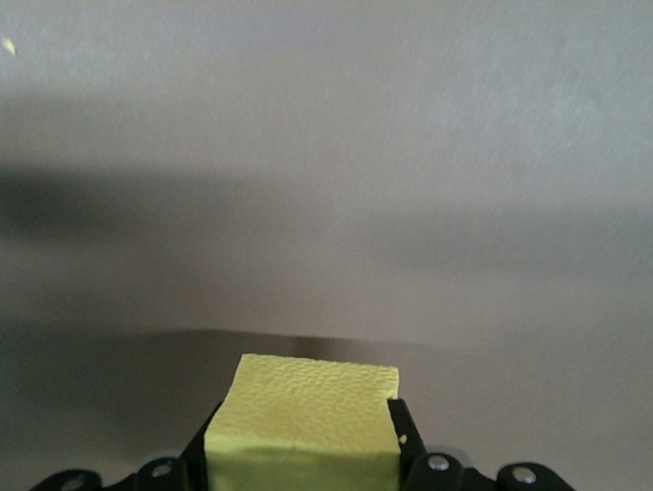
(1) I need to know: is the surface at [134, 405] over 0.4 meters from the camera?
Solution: No
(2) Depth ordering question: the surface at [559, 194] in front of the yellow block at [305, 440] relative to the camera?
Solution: No
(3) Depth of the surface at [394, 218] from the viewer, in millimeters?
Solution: ~205 millimeters
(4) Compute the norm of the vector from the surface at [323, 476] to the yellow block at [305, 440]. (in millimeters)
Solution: ~11 millimeters
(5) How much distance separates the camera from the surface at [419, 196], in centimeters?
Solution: ~20.3 centimeters
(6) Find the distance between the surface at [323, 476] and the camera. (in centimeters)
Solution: ~12.6 centimeters
